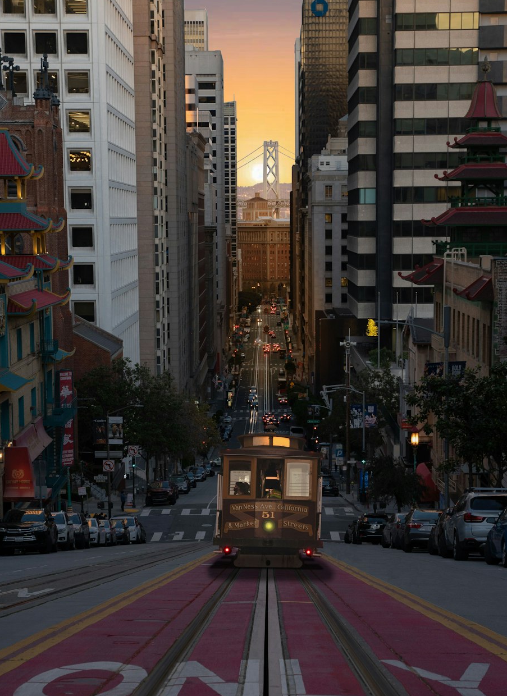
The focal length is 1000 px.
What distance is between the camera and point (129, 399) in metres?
68.7

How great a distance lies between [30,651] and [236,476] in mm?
13341

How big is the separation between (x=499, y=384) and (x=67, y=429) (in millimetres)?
34188

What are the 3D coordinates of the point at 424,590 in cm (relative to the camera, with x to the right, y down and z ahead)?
(312, 443, 1832)

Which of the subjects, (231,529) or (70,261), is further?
(70,261)

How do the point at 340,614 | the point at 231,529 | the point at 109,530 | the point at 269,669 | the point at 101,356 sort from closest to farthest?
the point at 269,669, the point at 340,614, the point at 231,529, the point at 109,530, the point at 101,356

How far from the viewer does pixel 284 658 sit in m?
10.7

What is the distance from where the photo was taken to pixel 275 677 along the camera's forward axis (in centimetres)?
961

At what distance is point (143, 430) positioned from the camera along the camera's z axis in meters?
71.2

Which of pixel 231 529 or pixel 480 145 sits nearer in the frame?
pixel 231 529

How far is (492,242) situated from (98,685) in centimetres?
4953

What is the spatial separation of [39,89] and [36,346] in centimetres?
1717

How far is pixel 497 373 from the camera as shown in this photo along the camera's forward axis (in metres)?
30.9

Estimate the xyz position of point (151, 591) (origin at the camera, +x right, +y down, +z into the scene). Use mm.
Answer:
(-1772, 4244, 17514)

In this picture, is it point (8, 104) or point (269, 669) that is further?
point (8, 104)

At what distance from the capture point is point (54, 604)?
16025mm

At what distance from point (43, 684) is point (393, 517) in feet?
98.8

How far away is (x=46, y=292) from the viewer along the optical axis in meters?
55.1

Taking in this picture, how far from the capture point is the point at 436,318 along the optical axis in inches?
2383

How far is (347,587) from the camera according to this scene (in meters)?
19.2

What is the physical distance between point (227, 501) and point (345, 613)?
955 centimetres

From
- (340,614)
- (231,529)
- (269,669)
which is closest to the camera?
(269,669)

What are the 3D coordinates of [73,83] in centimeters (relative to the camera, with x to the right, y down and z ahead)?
(-1349, -1981, 7535)
